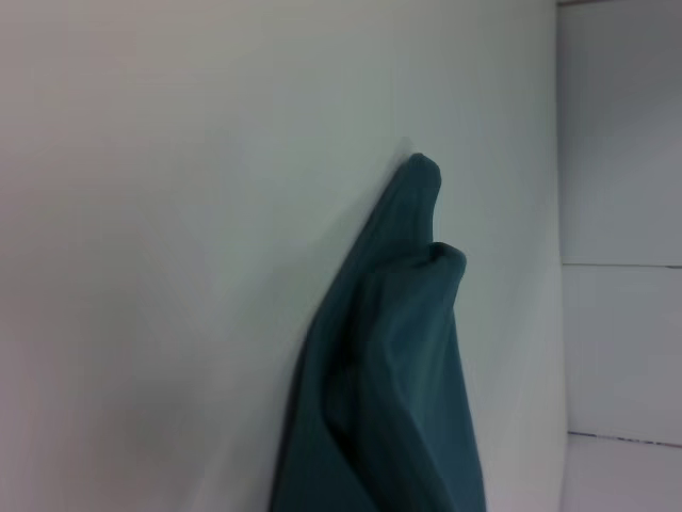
### What's the distance from my viewpoint to the surface at column 618, row 358?
A. 2.230 m B. 1.078 m C. 4.614 m D. 9.549 m
B

### I want to know how far the surface at column 77, row 217 is from the camera.
A. 0.032 m B. 0.065 m C. 0.132 m D. 0.266 m
C

### Estimate the camera's range to the surface at column 100, row 486.
A. 0.077 m B. 0.042 m C. 0.140 m D. 0.255 m
C

